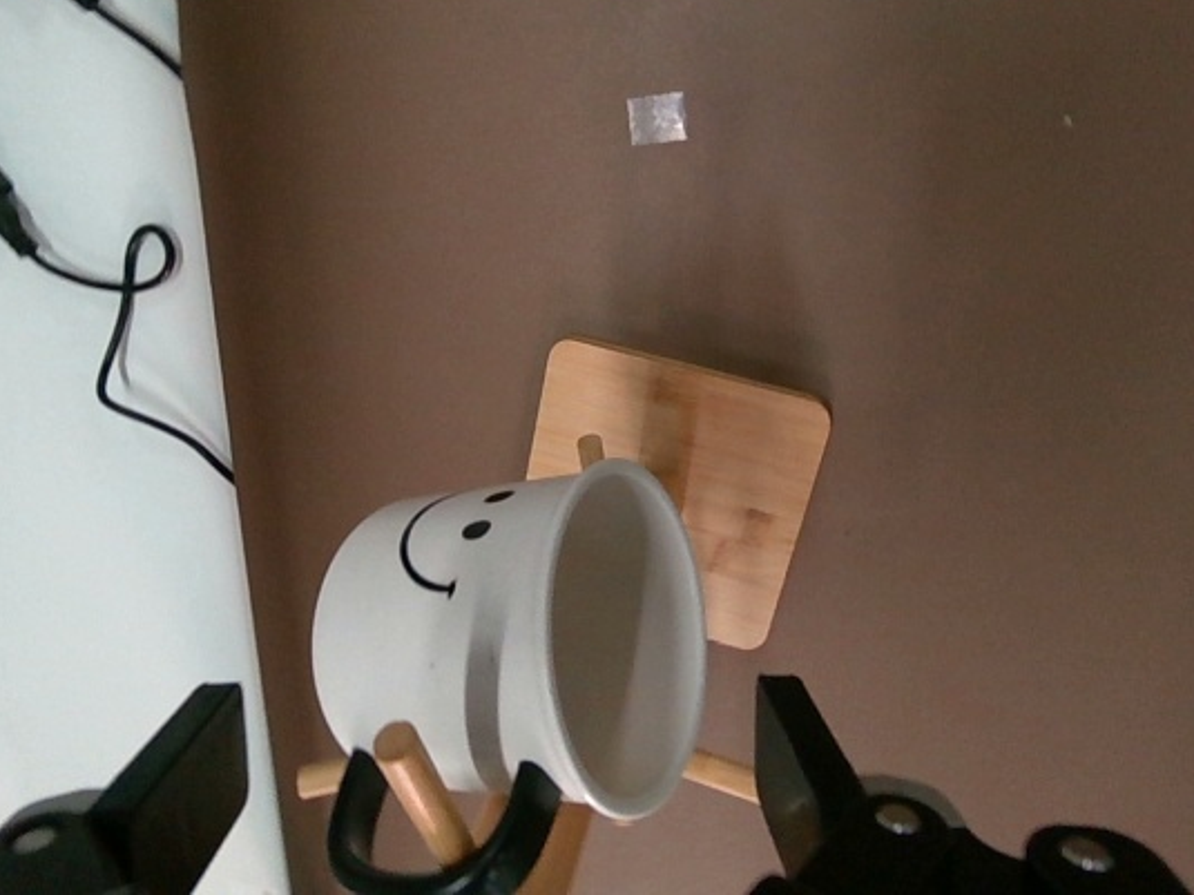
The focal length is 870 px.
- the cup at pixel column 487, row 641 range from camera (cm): 20.4
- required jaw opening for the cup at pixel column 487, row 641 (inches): 3.1
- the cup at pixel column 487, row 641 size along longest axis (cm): 11.8
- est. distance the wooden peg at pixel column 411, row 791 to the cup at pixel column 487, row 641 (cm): 3.6
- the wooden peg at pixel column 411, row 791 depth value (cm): 18.2
